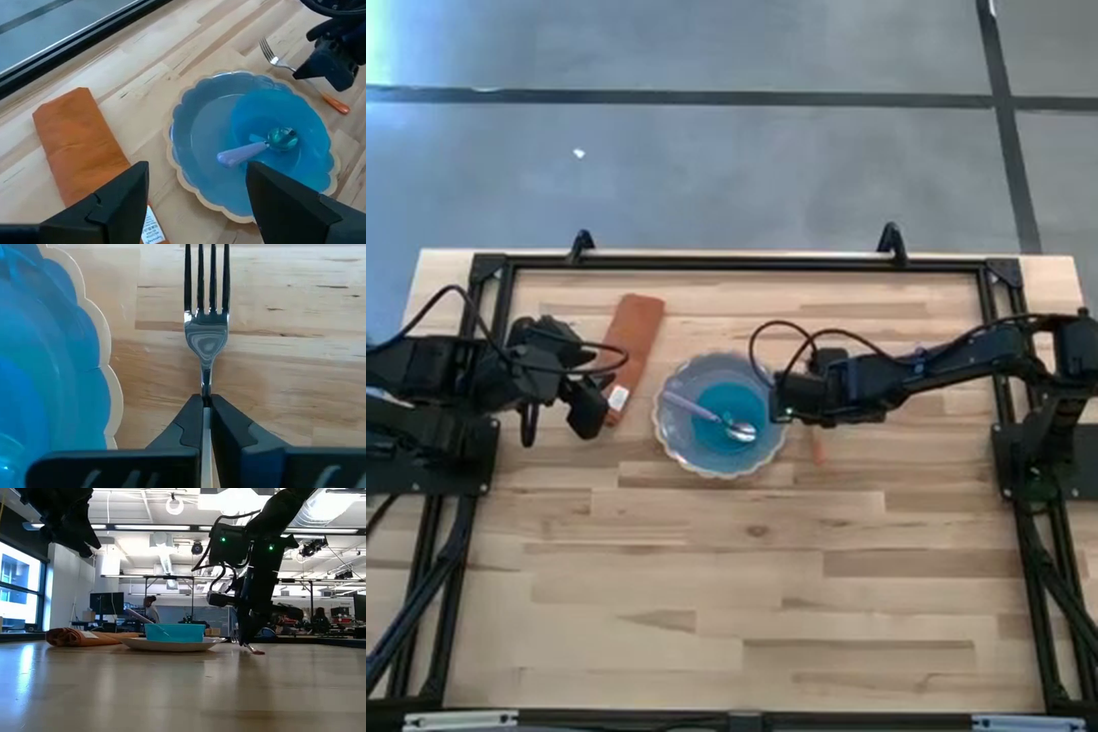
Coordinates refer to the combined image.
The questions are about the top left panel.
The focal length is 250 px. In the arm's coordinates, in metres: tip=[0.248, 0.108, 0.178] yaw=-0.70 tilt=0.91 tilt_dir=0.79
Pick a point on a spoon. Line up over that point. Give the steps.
Spoon: at (256, 147)
Where the gripper would land: (173, 242)
Offset right in the picture: about 0.104 m
Offset up in the picture: about 0.111 m
Picture right, in the arm's axes = (cos(yaw), sin(yaw)) = (cos(-0.70), sin(-0.70)) = (0.765, -0.644)
Picture up, in the arm's axes = (-sin(yaw), cos(yaw)) = (0.644, 0.765)
Move = offset right * picture right + offset up * picture up = 0.104 * (0.765, -0.644) + 0.111 * (0.644, 0.765) = (0.151, 0.018) m
Goal = tip + move = (0.248, 0.108) + (0.151, 0.018) = (0.399, 0.126) m
Length of the move = sqrt(0.151^2 + 0.018^2) = 0.152 m
Lined up to begin with (within 0.02 m)? 0.152 >= 0.02, so no
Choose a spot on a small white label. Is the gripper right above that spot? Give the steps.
Small white label: at (151, 237)
Where the gripper would land: (173, 242)
Offset right in the picture: about -0.024 m
Offset up in the picture: about 0.001 m
Picture right, in the arm's axes = (cos(yaw), sin(yaw)) = (cos(-0.70), sin(-0.70)) = (0.765, -0.644)
Picture up, in the arm's axes = (-sin(yaw), cos(yaw)) = (0.644, 0.765)
Move = offset right * picture right + offset up * picture up = -0.024 * (0.765, -0.644) + 0.001 * (0.644, 0.765) = (-0.018, 0.016) m
Goal = tip + move = (0.248, 0.108) + (-0.018, 0.016) = (0.230, 0.124) m
Length of the move = sqrt((-0.018)^2 + 0.016^2) = 0.024 m
Lined up (within 0.02 m)? 0.024 >= 0.02, so no
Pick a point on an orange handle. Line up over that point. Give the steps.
Orange handle: at (335, 105)
Where the gripper would land: (173, 242)
Offset right in the picture: about 0.246 m
Offset up in the picture: about 0.193 m
Picture right, in the arm's axes = (cos(yaw), sin(yaw)) = (cos(-0.70), sin(-0.70)) = (0.765, -0.644)
Picture up, in the arm's axes = (-sin(yaw), cos(yaw)) = (0.644, 0.765)
Move = offset right * picture right + offset up * picture up = 0.246 * (0.765, -0.644) + 0.193 * (0.644, 0.765) = (0.312, -0.011) m
Goal = tip + move = (0.248, 0.108) + (0.312, -0.011) = (0.560, 0.097) m
Length of the move = sqrt(0.312^2 + (-0.011)^2) = 0.312 m
Lined up to begin with (within 0.02 m)? 0.312 >= 0.02, so no
